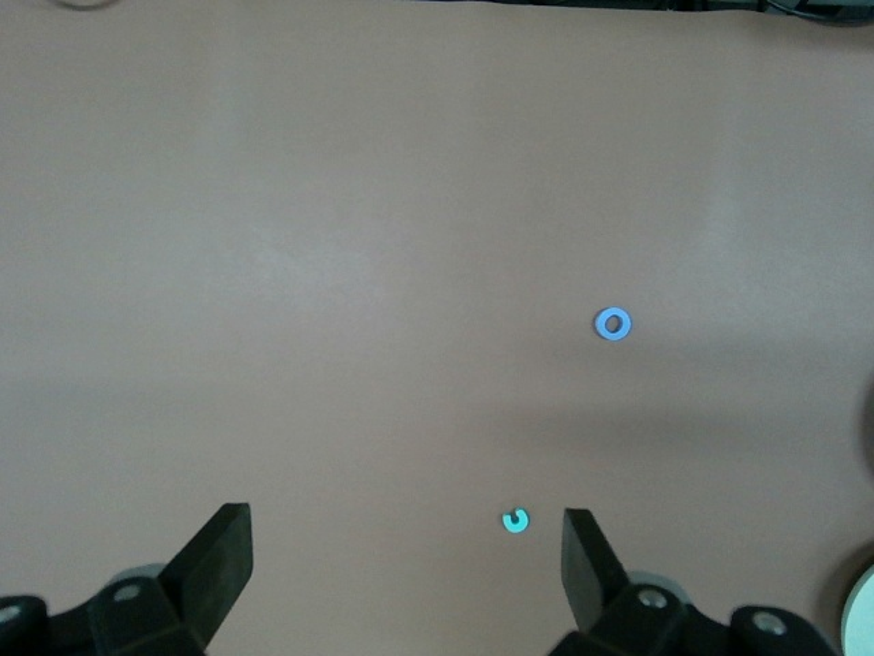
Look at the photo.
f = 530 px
how far ahead of the gripper tips is the small teal letter at pixel <515, 520> along its axis
=> 37.0 cm
Camera view: the small teal letter at pixel <515, 520> left or right of the gripper?
=> right
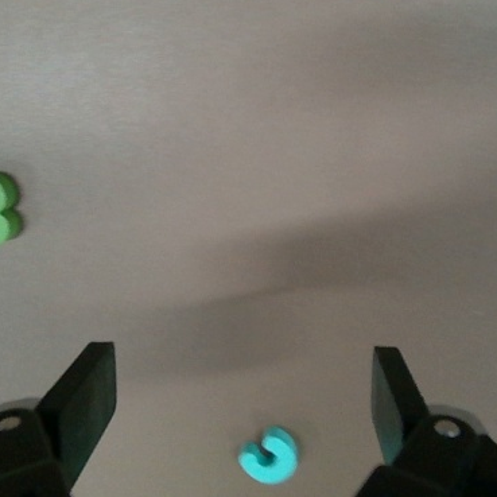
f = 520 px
how far ahead of the gripper tips is the teal letter along its axis
=> 7.7 cm
